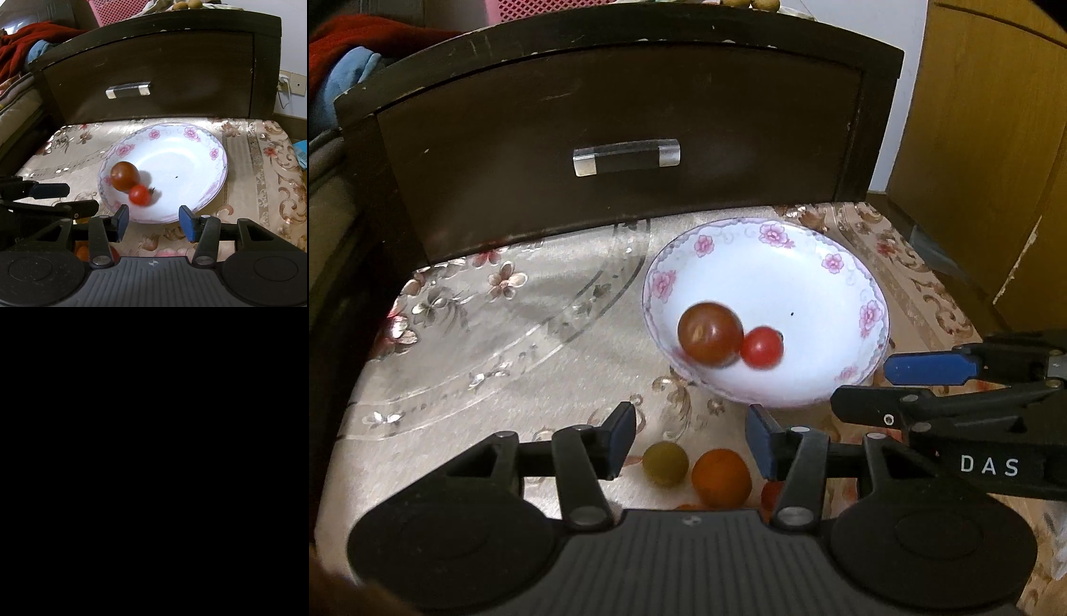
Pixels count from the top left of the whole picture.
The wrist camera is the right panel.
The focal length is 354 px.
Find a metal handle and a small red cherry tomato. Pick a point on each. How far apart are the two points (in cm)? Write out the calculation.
Metal handle: pixel (627, 156), depth: about 26.0 cm
Small red cherry tomato: pixel (762, 347), depth: about 21.6 cm
Difference in the image plane: about 17.9 cm
Depth difference = 26.0 - 21.6 = 4.4 cm
Straight-line distance = sqrt(difference in the image plane^2 + depth difference^2) = sqrt(17.9^2 + 4.4^2) = 18.4 cm
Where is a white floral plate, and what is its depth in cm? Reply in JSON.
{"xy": [854, 279], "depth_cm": 26.2}
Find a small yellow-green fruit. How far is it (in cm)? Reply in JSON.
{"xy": [666, 464], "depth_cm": 18.2}
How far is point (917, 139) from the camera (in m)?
0.646
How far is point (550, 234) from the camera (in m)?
0.312
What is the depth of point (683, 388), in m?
0.233
